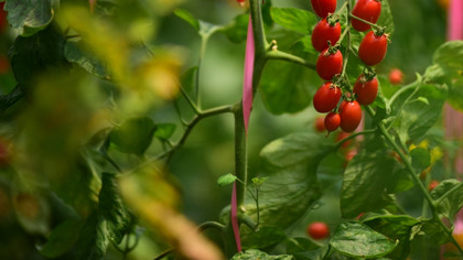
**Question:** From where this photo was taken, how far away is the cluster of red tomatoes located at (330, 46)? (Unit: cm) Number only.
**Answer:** 96

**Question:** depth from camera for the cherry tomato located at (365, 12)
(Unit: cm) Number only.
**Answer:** 98

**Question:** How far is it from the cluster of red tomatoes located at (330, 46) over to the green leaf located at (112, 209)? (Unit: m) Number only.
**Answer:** 0.26

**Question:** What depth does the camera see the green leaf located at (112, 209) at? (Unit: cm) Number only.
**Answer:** 103

